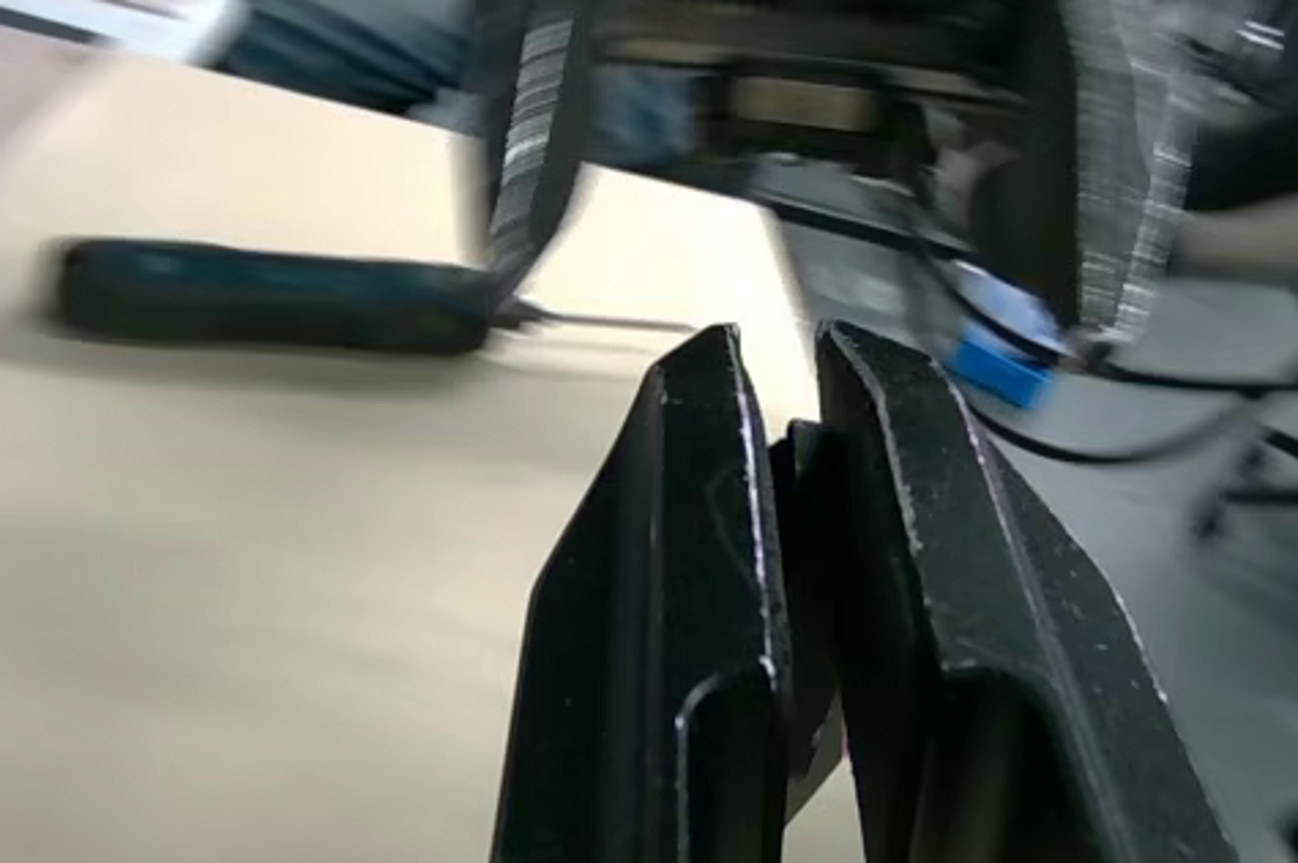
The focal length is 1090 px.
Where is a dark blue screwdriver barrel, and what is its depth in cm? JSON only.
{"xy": [405, 315], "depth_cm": 42.5}
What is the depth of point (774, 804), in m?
0.061
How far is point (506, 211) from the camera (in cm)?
11.4
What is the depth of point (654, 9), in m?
0.171
